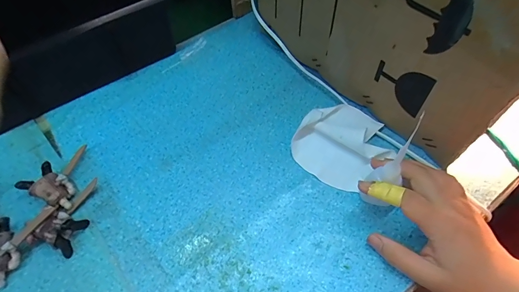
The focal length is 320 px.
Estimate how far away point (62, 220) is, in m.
0.32
